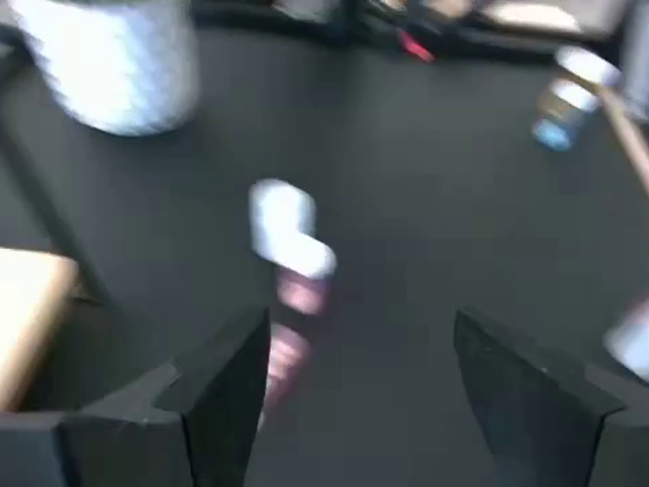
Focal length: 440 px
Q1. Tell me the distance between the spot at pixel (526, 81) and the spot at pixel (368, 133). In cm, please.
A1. About 24.4 centimetres.

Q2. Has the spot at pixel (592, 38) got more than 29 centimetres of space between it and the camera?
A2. Yes.

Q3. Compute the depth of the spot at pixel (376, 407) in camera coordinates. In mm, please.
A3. About 285 millimetres.

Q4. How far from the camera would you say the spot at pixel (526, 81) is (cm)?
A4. About 55.1 centimetres.

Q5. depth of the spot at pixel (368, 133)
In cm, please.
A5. About 46.1 centimetres.

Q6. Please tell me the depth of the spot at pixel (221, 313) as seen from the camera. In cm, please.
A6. About 31.9 centimetres.

